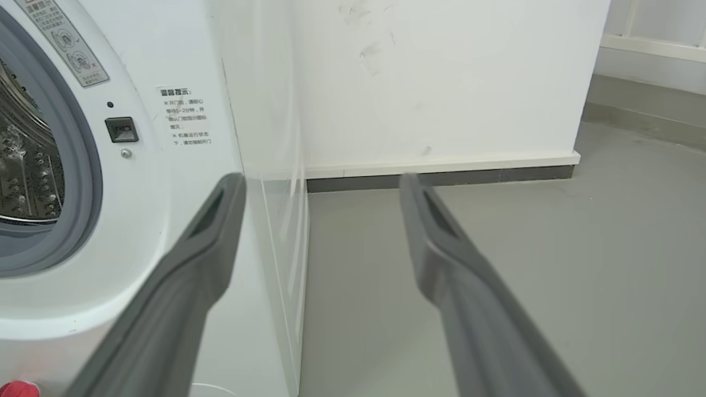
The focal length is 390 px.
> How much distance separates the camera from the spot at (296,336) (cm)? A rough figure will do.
60 cm
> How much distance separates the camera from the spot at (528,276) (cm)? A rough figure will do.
83 cm
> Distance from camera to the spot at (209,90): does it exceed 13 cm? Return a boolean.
True
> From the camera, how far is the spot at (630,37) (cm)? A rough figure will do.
135 cm
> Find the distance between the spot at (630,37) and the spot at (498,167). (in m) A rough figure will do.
0.80 m
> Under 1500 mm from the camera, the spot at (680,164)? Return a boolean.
True
